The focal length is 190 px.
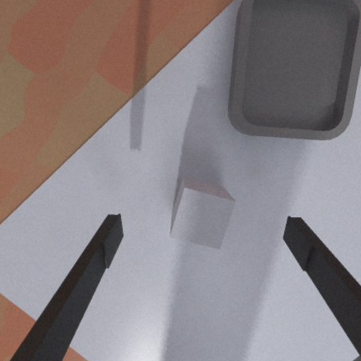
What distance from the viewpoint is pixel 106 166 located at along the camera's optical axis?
150 millimetres

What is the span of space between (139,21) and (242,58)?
7.9 centimetres

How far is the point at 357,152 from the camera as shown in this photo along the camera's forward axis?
0.486 ft

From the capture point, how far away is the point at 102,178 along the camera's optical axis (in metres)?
0.152

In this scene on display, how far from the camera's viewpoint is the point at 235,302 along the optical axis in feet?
0.597

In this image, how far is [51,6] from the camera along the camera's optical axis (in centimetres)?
12.3

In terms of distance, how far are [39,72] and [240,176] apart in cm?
17.1

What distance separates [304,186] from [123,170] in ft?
0.497

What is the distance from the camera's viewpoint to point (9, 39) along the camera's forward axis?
12.8cm

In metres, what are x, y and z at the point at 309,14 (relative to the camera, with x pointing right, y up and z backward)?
(0.095, 0.122, -0.119)

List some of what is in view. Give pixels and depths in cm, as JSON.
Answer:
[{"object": "tray", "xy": [297, 58], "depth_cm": 12.7}, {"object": "cube", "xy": [201, 213], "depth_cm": 12.3}]

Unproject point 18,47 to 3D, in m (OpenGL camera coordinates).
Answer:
(-0.116, 0.096, -0.129)

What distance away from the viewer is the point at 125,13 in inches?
4.86

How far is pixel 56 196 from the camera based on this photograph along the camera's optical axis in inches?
6.13
